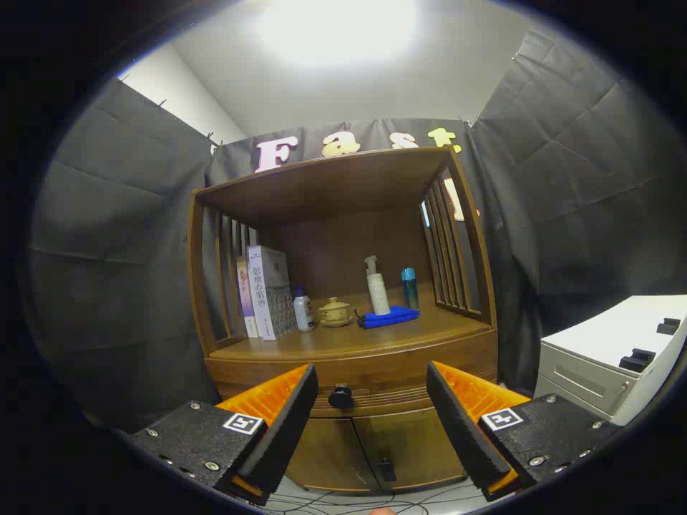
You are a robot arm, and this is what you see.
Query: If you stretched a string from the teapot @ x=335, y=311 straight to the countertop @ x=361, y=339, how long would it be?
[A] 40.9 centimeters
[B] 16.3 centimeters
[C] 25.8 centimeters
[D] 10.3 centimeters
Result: [B]
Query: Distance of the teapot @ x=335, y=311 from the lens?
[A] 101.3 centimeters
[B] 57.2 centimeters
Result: [B]
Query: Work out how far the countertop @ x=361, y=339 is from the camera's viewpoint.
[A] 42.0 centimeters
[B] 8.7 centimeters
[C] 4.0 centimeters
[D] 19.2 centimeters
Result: [A]
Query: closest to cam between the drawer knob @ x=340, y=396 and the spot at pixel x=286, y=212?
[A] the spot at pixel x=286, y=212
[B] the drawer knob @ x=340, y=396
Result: [B]
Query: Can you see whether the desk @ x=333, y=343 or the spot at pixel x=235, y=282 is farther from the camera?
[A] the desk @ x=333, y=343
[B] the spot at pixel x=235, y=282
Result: [B]
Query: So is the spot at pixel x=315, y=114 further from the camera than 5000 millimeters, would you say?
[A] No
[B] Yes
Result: [A]
